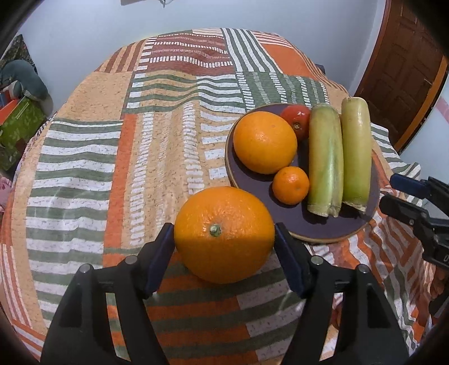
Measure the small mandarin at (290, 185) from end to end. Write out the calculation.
True size ≈ 3.4 cm
Opposite edges: (285, 204), (296, 166)
Size in pixels = √((296 - 285)² + (204 - 166)²) = 40 px
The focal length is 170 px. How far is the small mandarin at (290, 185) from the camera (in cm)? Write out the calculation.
Distance = focal length · true size / size in pixels = 170 · 3.4 / 40 = 14.4 cm
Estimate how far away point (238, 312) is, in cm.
9.8
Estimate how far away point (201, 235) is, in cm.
9.1
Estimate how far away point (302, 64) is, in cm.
34.7
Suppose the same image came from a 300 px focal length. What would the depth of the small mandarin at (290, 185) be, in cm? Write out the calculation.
Distance = focal length · true size / size in pixels = 300 · 3.4 / 40 = 25.5 cm
